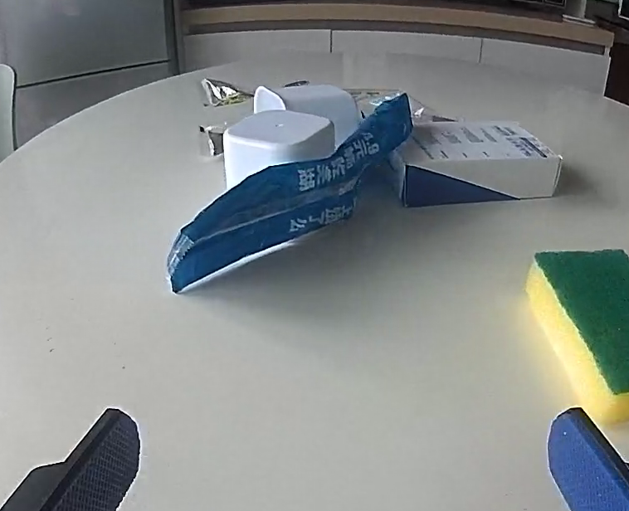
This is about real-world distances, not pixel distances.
1. Distance between point column 248, row 18 and point column 557, row 51 please
approximately 87.6 centimetres
2. How far is point column 347, row 264 from point column 251, row 445?
approximately 11.9 centimetres
3. distance from camera to point column 557, row 51?
approximately 125.8 centimetres
4. For point column 285, row 40 and point column 348, row 270, whose distance to the camera is larger?
point column 285, row 40
5. So which is further, point column 251, row 445 or point column 248, row 18?
point column 248, row 18
6. In this picture, how far from the camera is point column 566, row 378?
approximately 19.6 centimetres
7. Point column 566, row 378 is how far from point column 348, row 270?
approximately 12.1 centimetres
